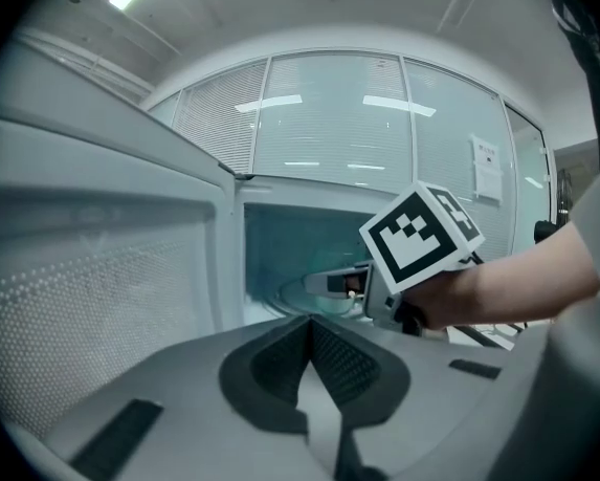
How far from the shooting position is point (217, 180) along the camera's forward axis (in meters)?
0.125

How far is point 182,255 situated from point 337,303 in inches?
9.47

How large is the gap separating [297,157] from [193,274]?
1.023 m

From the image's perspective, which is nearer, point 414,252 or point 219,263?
point 414,252

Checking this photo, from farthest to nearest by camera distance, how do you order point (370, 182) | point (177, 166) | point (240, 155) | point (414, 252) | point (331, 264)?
point (240, 155) > point (370, 182) > point (331, 264) > point (414, 252) > point (177, 166)

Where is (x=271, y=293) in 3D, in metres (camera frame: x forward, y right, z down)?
(0.322, -0.060, 0.113)

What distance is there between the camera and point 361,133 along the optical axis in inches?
33.55

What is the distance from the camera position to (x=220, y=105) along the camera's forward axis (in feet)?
3.459

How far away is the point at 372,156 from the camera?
0.858 metres

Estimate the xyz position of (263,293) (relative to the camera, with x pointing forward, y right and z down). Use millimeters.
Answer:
(318, -77, 112)

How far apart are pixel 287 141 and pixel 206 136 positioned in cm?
76.6

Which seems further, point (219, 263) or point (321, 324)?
point (219, 263)

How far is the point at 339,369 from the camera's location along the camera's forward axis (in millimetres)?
72

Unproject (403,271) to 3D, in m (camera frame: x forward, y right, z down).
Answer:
(0.102, 0.076, 0.024)

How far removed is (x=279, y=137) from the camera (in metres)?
0.975

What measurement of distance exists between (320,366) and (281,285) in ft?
0.950

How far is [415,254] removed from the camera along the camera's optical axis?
9.7 cm

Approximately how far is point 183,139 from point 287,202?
0.126m

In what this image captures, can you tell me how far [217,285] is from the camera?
14.2cm

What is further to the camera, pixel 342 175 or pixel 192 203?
pixel 342 175

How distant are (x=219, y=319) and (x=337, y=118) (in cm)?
119.1

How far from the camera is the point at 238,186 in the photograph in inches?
6.78

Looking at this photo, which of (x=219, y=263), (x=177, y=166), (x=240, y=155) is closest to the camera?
(x=177, y=166)
